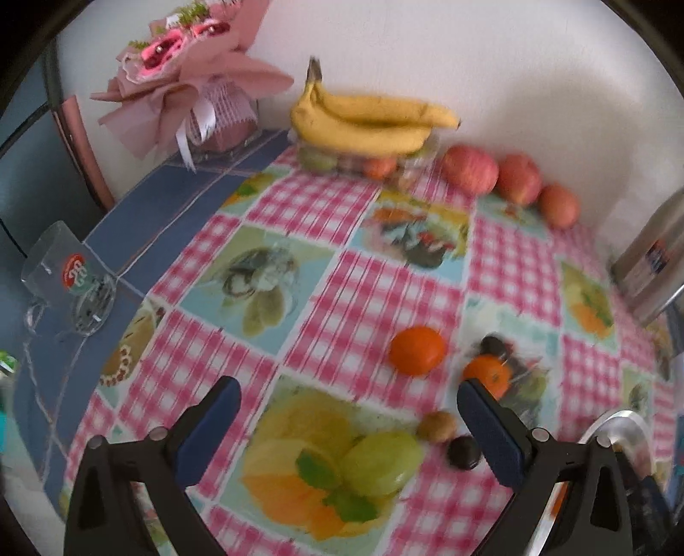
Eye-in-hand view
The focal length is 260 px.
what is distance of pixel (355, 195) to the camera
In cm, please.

29.7 cm

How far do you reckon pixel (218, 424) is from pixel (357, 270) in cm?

18.4 cm

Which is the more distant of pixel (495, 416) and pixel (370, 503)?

pixel (370, 503)

